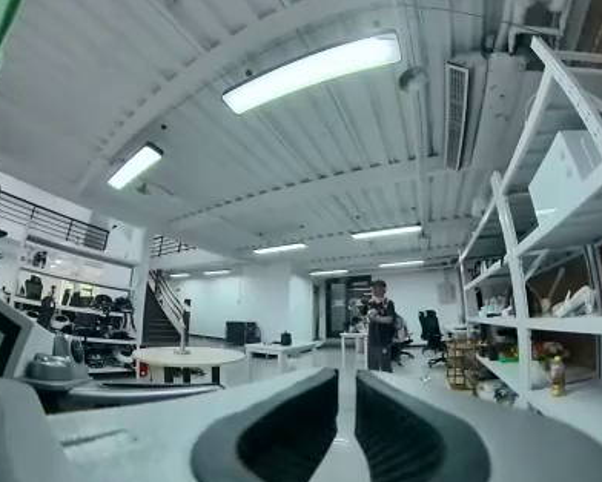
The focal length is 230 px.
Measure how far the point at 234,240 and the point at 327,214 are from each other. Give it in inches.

94.0

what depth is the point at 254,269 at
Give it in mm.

5785

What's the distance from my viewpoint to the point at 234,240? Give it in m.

5.290

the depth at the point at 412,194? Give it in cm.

316.9

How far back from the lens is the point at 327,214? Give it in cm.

404.3

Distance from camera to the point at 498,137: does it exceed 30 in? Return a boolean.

true

